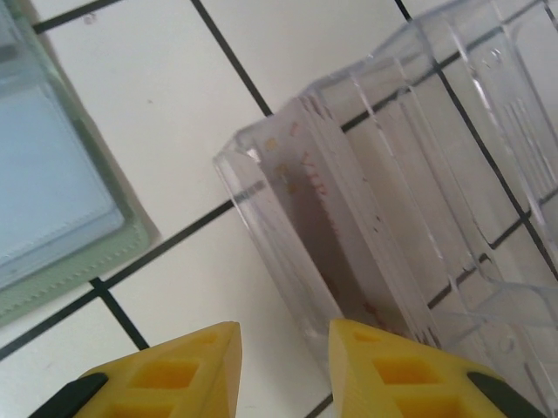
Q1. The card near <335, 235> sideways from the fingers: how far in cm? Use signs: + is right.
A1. 1.7

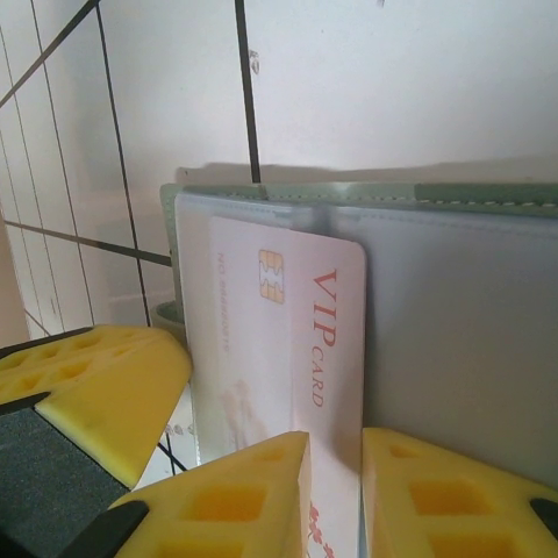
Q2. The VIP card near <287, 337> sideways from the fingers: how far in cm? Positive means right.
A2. -1.1

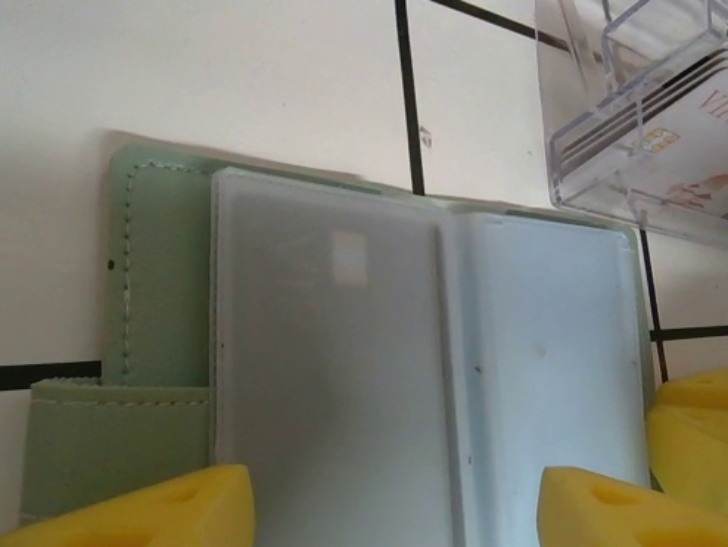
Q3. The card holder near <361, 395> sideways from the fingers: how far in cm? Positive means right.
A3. -0.7

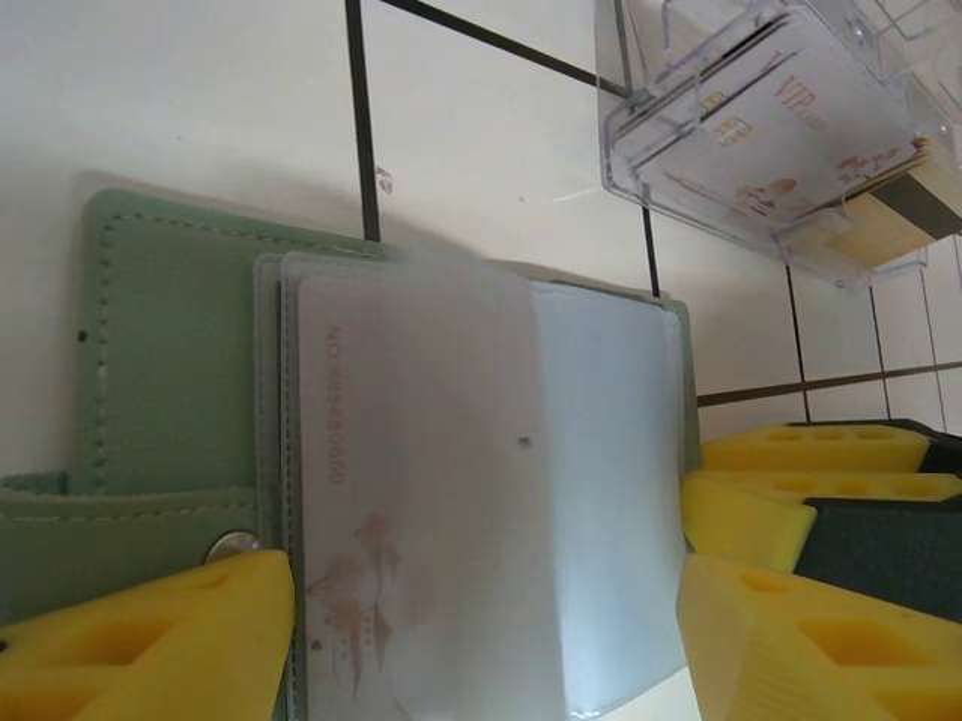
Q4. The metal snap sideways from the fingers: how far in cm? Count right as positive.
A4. -4.1

